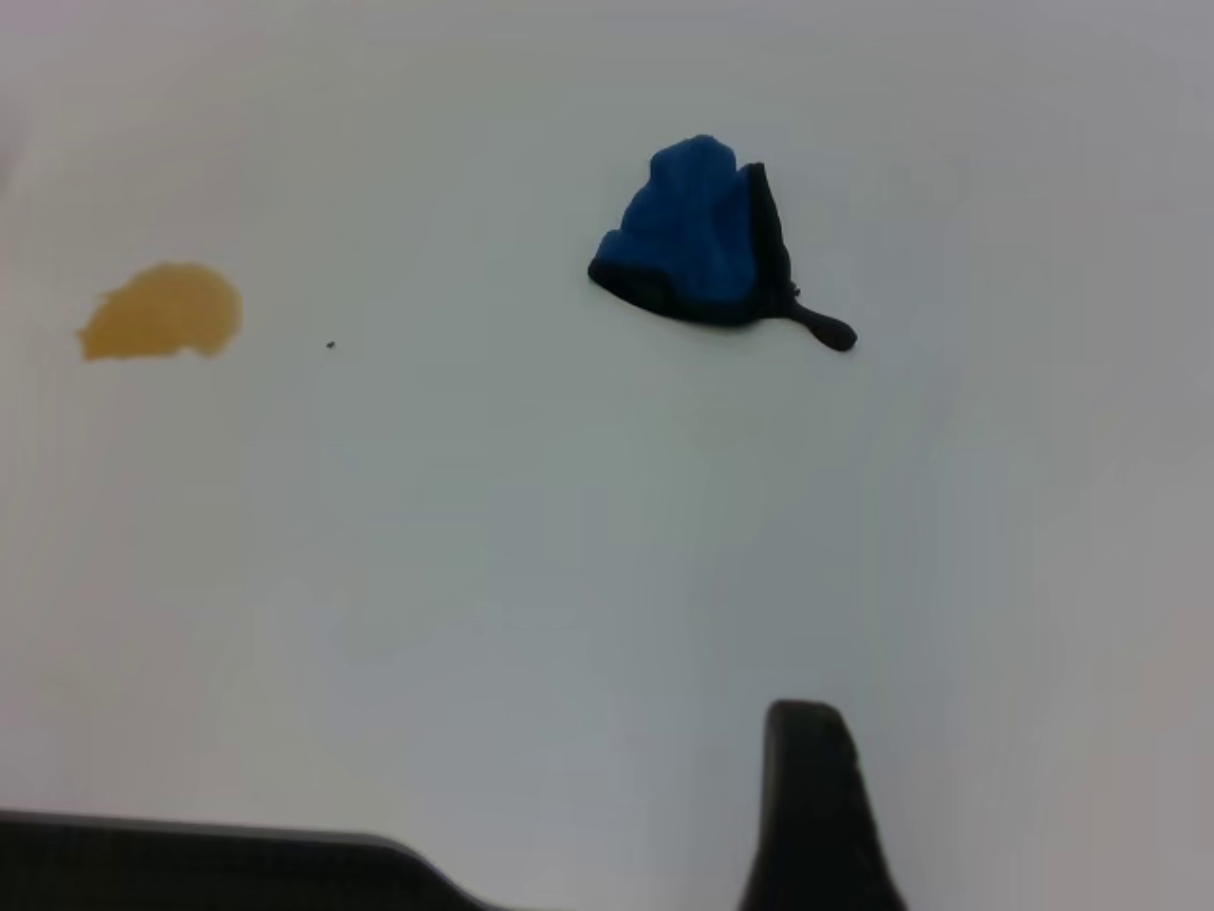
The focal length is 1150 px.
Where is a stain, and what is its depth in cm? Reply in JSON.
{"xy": [179, 304], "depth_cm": 61.4}
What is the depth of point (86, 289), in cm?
62.2
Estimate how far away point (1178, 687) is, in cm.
48.1
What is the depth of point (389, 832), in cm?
46.1
